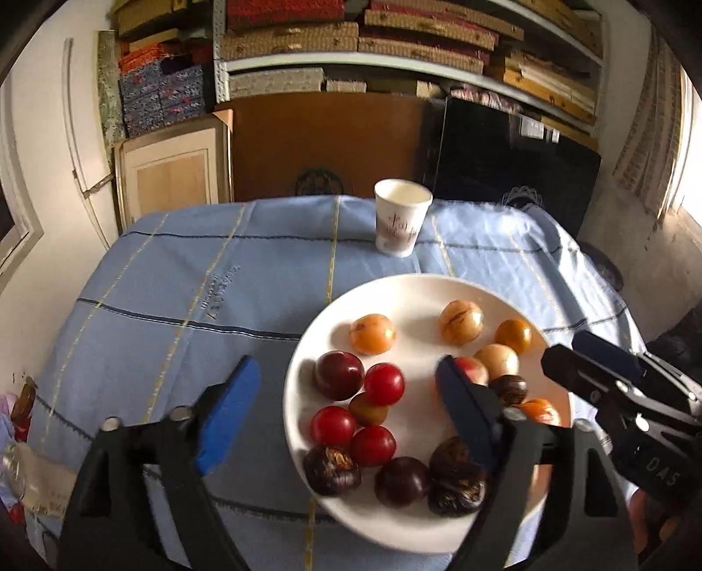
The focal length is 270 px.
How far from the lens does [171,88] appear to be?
77.5 centimetres

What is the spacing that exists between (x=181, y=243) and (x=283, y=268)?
0.183m

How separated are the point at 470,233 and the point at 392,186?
166 millimetres

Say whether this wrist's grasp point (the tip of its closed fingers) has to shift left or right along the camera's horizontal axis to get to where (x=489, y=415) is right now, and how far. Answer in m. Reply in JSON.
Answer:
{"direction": "right", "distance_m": 0.045}

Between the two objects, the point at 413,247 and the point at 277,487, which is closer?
the point at 277,487

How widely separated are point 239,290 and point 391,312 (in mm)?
172

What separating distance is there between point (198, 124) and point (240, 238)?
90.2 cm

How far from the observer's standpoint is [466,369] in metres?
0.183

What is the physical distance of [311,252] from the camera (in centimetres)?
35.0

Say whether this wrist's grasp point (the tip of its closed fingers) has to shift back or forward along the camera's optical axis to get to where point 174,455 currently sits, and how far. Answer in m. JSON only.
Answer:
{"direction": "back", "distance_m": 0.079}

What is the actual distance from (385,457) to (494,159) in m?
1.180

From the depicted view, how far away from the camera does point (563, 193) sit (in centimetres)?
98.1

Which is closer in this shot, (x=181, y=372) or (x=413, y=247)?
(x=181, y=372)

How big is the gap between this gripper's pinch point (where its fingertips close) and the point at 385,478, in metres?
0.083

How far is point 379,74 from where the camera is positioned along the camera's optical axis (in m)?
0.875

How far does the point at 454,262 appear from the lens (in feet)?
1.159

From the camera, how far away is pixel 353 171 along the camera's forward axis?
3.483ft

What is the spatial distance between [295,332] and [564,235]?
1.710 ft

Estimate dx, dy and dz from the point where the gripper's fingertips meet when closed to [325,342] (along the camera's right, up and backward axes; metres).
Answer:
(-0.018, -0.009, -0.093)

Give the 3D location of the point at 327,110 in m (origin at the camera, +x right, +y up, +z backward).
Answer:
(-0.076, 0.707, -0.894)

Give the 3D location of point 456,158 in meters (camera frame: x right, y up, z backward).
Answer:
(0.445, 0.534, -0.942)

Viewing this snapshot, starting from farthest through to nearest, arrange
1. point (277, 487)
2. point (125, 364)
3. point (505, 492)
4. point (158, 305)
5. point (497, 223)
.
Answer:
point (497, 223) > point (158, 305) > point (125, 364) > point (277, 487) > point (505, 492)

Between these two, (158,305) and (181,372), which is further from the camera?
(158,305)

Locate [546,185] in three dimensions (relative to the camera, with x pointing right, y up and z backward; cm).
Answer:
(95.9, 50.2, -97.0)

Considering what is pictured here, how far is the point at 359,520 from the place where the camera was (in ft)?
0.396

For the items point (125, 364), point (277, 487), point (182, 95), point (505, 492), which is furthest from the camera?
point (182, 95)

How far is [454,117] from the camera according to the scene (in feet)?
2.727
